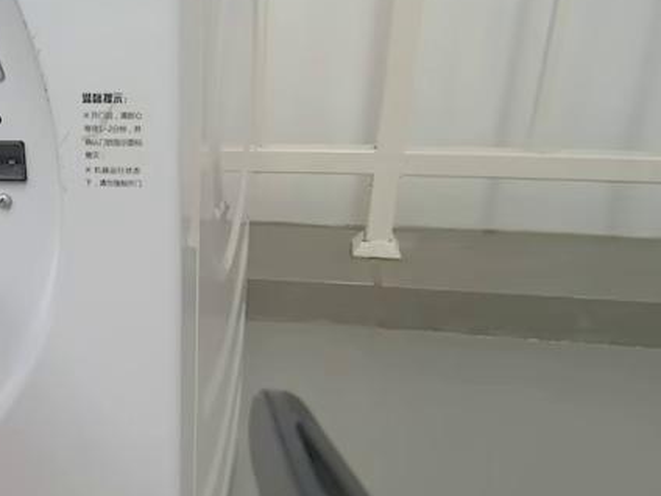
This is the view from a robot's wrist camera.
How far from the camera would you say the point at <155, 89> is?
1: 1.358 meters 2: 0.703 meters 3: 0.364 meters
3
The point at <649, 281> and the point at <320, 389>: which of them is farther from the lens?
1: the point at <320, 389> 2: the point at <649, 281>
2
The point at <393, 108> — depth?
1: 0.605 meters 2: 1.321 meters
2
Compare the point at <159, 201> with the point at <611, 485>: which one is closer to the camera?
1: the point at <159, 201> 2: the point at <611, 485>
1
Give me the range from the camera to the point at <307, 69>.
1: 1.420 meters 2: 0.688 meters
1
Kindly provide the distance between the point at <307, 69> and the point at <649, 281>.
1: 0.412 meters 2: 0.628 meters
2
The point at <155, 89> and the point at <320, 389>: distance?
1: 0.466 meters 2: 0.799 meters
2
